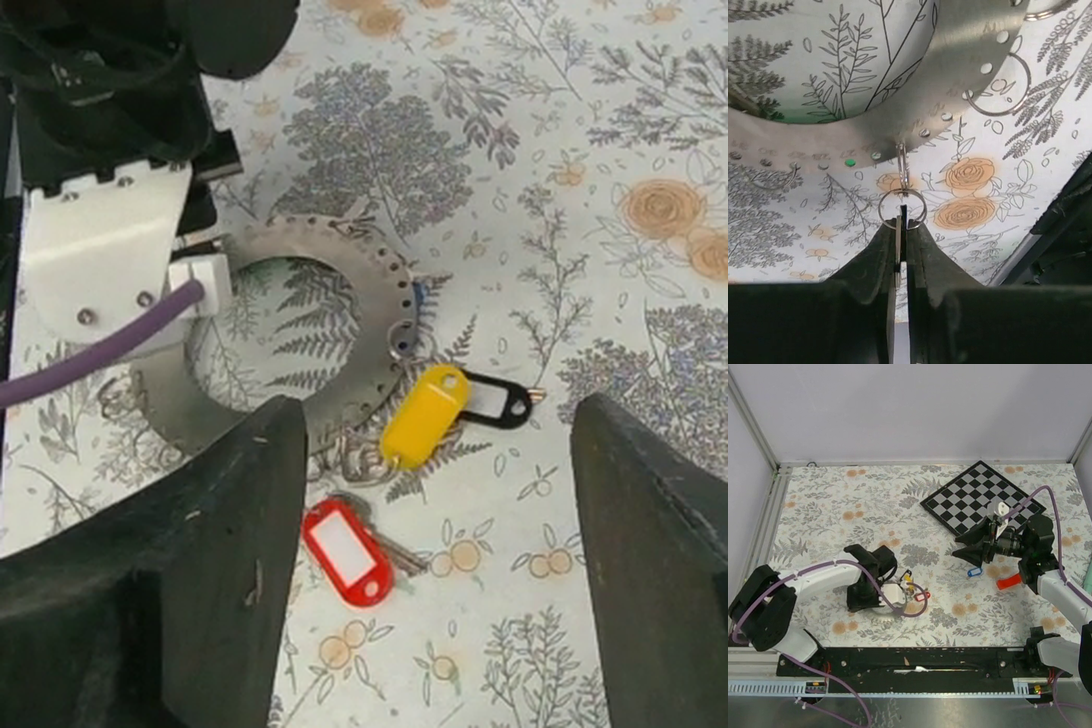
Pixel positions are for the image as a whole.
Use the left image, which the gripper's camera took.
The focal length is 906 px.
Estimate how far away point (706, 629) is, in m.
0.074
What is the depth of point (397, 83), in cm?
53.7
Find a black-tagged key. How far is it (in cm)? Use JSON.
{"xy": [499, 401], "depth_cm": 39.2}
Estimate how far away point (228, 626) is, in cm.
9.7
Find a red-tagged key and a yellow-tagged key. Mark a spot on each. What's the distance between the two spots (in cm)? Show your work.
Red-tagged key: pixel (345, 548), depth ~ 35.9 cm
Yellow-tagged key: pixel (424, 413), depth ~ 37.9 cm
Gap across the image ~ 6.0 cm
Depth gap = 37.9 - 35.9 = 2.0 cm
Total distance = sqrt(gap across the image**2 + depth gap**2) = sqrt(6.0**2 + 2.0**2) = 6.3 cm
